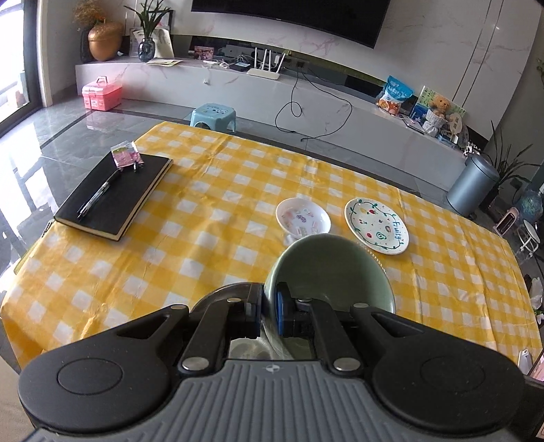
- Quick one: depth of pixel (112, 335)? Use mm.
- 64 mm or so.
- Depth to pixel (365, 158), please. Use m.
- Estimated at 1.508 m.
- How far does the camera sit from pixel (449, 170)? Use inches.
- Looks like 55.7 in.
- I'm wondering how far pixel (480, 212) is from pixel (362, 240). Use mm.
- roughly 1753 mm
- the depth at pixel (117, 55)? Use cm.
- Somewhere near 143.0 cm.
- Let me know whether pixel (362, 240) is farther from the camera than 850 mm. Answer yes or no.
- no
